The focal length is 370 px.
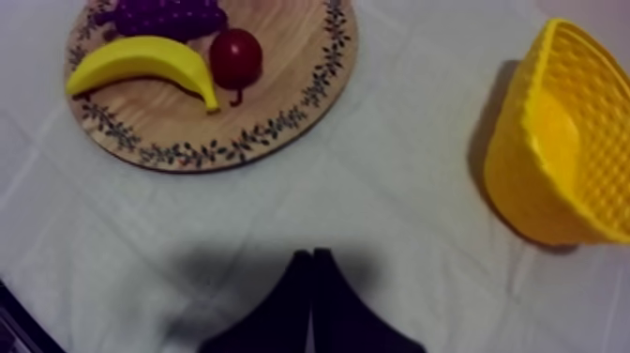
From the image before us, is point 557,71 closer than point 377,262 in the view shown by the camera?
No

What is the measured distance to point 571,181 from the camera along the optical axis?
35.8 cm

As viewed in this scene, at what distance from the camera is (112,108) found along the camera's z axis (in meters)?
0.286

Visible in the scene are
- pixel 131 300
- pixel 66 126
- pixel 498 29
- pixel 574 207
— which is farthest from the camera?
pixel 498 29

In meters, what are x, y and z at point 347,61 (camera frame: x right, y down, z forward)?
(0.021, -0.109, 0.331)

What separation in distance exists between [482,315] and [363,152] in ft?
0.617

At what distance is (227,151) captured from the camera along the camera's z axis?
289 millimetres

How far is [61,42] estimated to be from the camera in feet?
0.986

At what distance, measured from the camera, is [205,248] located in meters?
0.273

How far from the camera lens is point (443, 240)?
1.021 ft

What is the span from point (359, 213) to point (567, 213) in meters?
0.174

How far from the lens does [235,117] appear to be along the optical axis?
30.2cm

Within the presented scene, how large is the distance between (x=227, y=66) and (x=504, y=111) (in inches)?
9.65

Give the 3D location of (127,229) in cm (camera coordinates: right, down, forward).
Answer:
(-16.0, 4.2, 26.3)

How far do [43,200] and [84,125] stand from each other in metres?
0.078

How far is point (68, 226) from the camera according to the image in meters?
0.252

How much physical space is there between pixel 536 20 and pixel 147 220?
0.558 metres

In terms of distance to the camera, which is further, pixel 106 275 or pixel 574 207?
pixel 106 275

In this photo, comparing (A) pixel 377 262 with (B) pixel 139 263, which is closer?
(B) pixel 139 263

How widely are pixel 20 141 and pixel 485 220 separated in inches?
18.12

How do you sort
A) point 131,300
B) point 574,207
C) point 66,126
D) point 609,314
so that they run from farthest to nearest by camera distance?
point 609,314
point 66,126
point 131,300
point 574,207

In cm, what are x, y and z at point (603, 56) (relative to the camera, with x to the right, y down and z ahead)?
(31.2, -13.6, 30.5)

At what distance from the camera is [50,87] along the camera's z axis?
0.932ft
